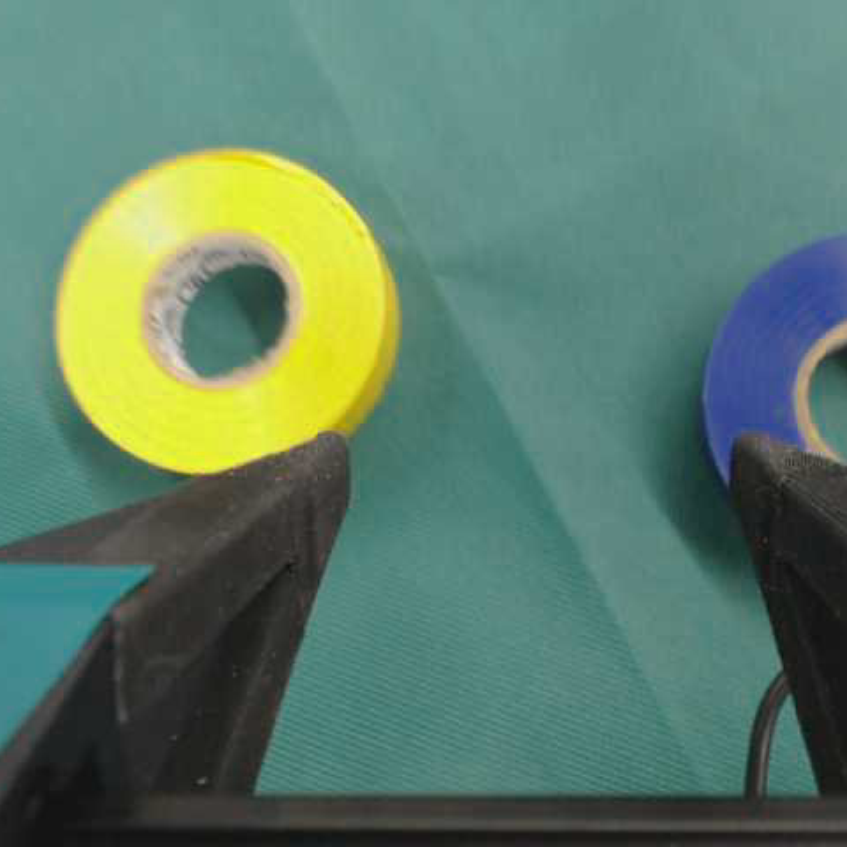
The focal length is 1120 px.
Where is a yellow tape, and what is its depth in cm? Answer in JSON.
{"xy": [194, 216], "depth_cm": 25.4}
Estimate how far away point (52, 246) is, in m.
0.28
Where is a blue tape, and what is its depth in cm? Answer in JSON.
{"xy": [842, 277], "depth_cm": 24.2}
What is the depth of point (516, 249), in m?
0.27
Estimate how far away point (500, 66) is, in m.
0.28
